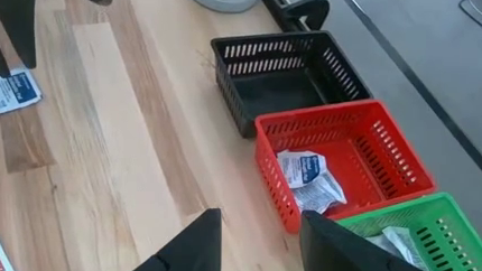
Query: To get to the green bin at (454, 251) in this view, which way must the black bin at (285, 71) slide, left or right?
(1) left
(2) right
Result: 2
Query: do the fingertips undershoot the green bin at (454, 251) when the gripper goes 50 centimeters forward?
(1) Yes
(2) No
Result: 2
Query: The black bin at (285, 71) remains still. In the picture, must the green bin at (454, 251) travel down or up to get to it?
(1) down
(2) up
Result: 2
Query: Moving forward 80 centimeters, would the gripper's fingertips stop short of the black bin at (285, 71)?
(1) Yes
(2) No
Result: 2
